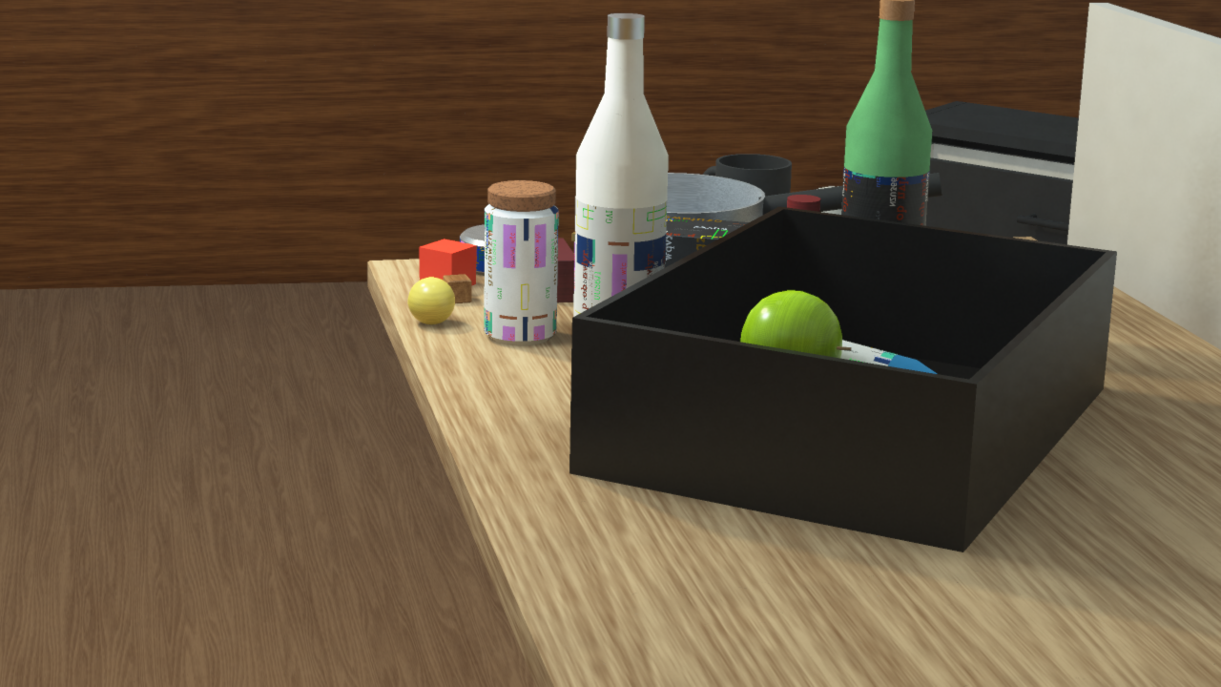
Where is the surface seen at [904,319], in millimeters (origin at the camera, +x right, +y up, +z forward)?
(256, 21, 1789)

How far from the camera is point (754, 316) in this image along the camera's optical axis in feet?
4.786

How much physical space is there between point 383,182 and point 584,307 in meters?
3.069

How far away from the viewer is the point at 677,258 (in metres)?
1.814

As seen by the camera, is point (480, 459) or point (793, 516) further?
point (480, 459)

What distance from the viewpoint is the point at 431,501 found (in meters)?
3.485

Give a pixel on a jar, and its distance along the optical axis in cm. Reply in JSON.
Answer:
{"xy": [521, 262], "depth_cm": 178.3}

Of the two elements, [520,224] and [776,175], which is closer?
[520,224]

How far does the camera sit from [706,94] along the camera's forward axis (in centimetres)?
478.4

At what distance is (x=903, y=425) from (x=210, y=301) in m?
3.402

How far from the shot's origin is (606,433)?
1.491 m

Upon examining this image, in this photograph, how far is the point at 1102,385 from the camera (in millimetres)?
1726

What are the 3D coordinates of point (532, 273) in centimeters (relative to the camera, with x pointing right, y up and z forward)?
(-6.8, 6.1, 178.8)

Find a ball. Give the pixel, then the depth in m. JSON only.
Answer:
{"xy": [431, 301], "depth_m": 1.842}

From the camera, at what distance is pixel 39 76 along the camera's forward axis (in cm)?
452.5

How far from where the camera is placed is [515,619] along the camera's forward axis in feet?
4.296

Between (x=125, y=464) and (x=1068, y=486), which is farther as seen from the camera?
(x=125, y=464)

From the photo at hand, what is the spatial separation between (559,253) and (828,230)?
11.32 inches

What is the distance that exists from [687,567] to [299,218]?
3472mm
